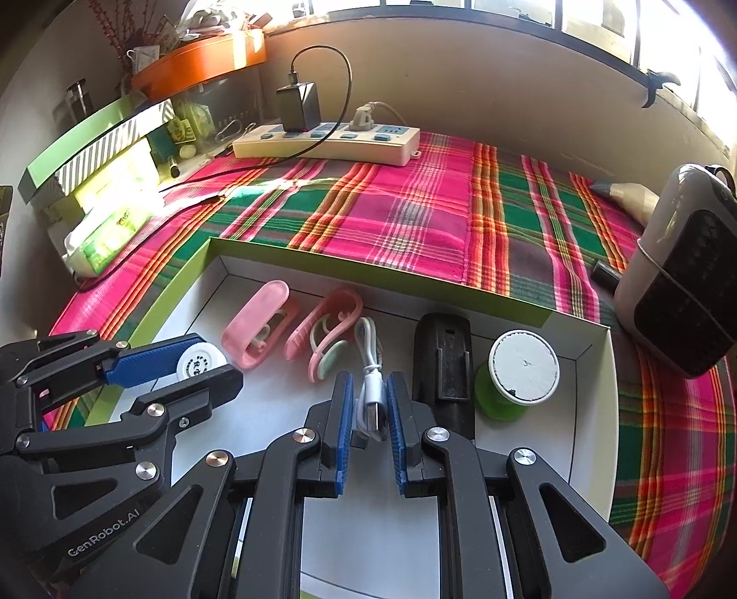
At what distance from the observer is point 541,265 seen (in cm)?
17.8

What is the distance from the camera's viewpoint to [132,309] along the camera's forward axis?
17.7cm

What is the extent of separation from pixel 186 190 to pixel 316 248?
249mm

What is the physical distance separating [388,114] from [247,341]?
0.435 metres

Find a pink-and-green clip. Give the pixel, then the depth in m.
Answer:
[325, 341], 0.130 m

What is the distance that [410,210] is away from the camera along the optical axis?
21.6 cm

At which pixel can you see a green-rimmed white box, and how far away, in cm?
(593, 349), 11.3 cm

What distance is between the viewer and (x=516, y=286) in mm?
169

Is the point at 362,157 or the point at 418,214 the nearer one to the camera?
the point at 418,214

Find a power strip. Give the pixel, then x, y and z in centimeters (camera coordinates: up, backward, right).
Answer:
[331, 143], at (18.9, -28.2, -4.0)

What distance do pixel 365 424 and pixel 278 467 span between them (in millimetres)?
48

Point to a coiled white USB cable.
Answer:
(371, 387)

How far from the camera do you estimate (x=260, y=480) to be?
0.193ft

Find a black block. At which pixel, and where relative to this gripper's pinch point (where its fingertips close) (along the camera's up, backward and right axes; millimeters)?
(445, 369), offset (11, 15, 32)

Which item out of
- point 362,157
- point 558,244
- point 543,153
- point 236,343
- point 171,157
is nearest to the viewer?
point 236,343

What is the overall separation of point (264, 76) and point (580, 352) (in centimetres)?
63.3

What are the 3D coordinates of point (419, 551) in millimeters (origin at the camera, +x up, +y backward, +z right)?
(-102, -86, 22)

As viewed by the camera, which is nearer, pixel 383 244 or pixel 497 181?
pixel 383 244

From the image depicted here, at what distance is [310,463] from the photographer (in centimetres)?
7.1

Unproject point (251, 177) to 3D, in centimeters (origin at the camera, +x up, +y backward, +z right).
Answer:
(15.5, -28.9, -13.6)

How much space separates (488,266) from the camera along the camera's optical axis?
18.1 centimetres

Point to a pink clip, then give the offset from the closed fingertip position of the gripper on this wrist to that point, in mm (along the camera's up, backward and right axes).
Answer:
(257,329), offset (27, -1, -54)

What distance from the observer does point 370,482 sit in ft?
0.351
